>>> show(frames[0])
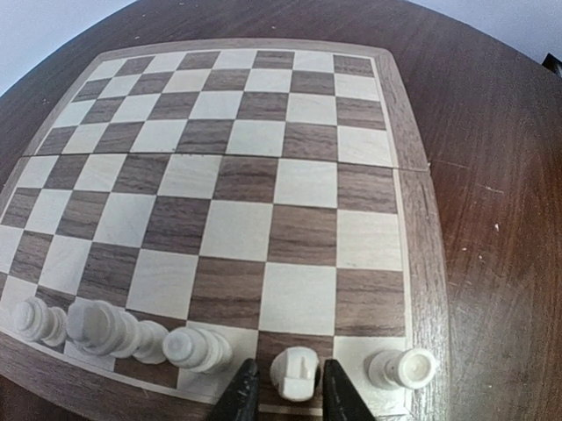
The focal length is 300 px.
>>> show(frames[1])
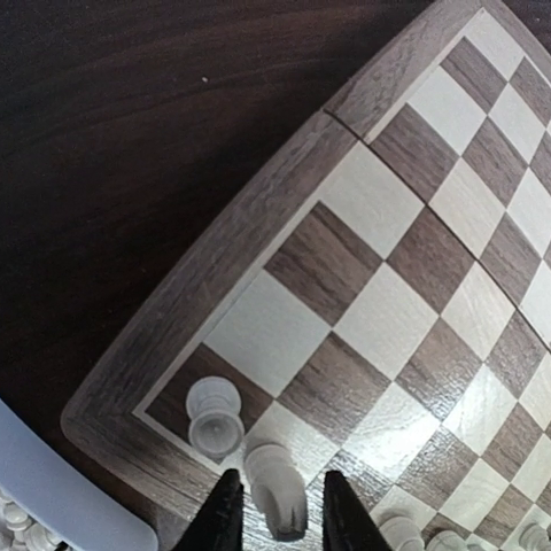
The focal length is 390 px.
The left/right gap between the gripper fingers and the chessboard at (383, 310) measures 3 cm to the right.
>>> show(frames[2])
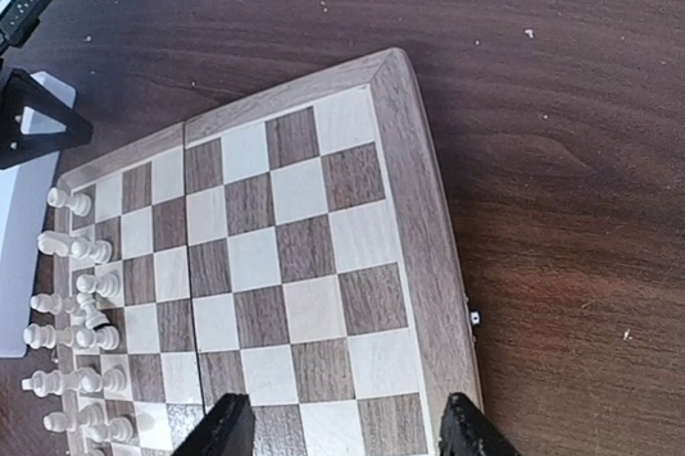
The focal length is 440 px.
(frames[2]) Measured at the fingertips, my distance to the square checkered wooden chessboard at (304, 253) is 13 cm.
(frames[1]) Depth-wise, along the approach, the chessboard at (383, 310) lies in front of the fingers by 5 cm.
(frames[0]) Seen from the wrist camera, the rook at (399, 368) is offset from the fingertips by 3 cm to the right.
